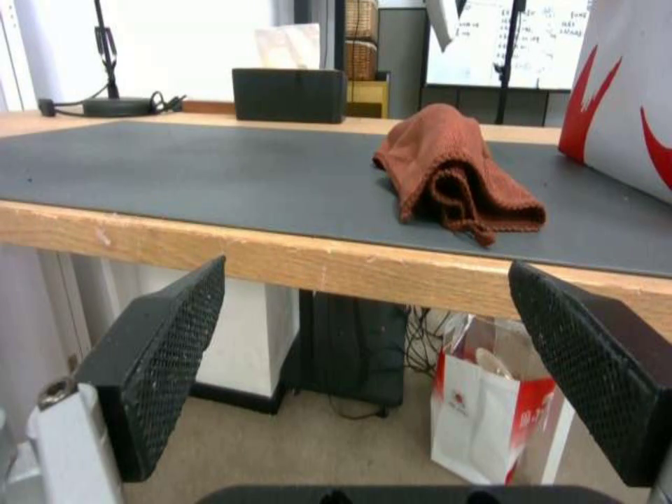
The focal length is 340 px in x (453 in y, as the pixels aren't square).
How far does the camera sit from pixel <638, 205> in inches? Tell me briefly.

Pixel <638, 205> sits about 10.8 inches away.

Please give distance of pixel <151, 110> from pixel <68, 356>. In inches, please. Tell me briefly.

27.2 inches

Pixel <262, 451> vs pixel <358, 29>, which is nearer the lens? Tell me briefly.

Pixel <262, 451> is closest.

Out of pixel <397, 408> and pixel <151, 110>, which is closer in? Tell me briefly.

That would be pixel <151, 110>.

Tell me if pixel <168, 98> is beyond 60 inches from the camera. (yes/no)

No

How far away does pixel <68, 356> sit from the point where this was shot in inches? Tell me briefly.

Pixel <68, 356> sits about 41.5 inches away.

